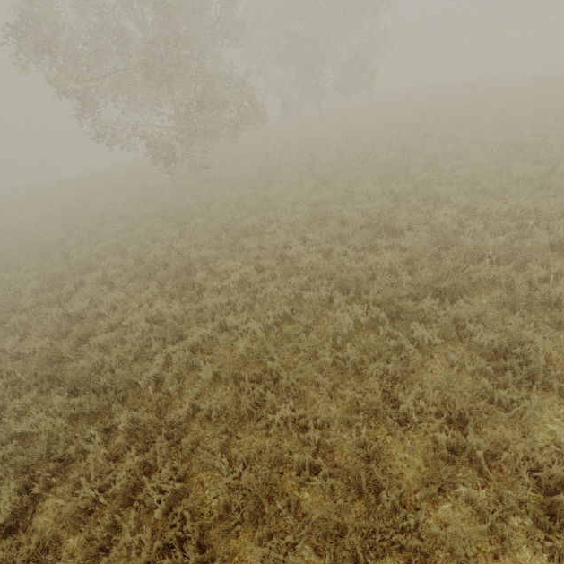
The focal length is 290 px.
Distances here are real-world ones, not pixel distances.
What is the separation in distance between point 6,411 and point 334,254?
300 inches

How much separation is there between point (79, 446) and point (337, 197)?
32.1 ft

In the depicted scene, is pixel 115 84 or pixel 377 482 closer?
pixel 377 482

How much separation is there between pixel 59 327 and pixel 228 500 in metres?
6.58

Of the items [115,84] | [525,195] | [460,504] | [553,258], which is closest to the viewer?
[460,504]

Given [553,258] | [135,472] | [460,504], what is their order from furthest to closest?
[553,258] → [135,472] → [460,504]

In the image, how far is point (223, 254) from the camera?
9199 mm

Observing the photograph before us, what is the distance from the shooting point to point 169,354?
6.03 m

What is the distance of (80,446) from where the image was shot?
183 inches

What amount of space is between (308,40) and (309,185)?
58.5 ft

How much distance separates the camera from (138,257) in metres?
10.0

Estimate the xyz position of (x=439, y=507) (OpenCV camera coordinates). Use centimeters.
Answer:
(181, 259, 329)

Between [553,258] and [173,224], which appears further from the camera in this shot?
[173,224]

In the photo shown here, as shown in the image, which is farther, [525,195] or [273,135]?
[273,135]

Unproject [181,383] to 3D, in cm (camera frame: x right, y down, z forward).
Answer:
(-193, 195, 553)

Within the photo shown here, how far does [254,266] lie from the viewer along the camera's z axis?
296 inches

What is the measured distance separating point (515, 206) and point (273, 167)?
10967mm

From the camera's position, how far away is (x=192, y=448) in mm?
4378

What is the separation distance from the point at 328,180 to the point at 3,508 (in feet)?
41.1

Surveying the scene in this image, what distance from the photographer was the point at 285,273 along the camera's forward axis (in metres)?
7.28

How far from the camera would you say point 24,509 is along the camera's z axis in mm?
4237

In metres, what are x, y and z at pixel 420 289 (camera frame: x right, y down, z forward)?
(2.95, 0.15, 6.12)

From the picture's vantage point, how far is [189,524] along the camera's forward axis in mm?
3420
